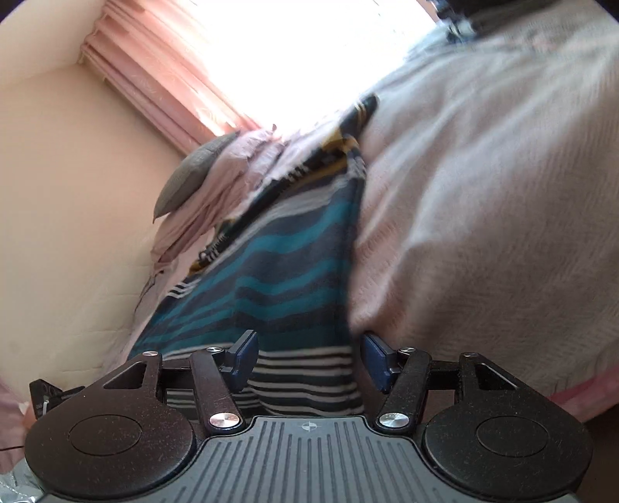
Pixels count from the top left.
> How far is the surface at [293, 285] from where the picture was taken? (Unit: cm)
About 19.7 cm.
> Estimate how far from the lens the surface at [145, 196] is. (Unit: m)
About 1.593 m.
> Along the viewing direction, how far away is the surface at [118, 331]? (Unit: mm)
About 986 mm.
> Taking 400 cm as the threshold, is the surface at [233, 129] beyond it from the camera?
No.
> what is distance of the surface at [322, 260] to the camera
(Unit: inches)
About 7.4 in.
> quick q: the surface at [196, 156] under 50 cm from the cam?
No.
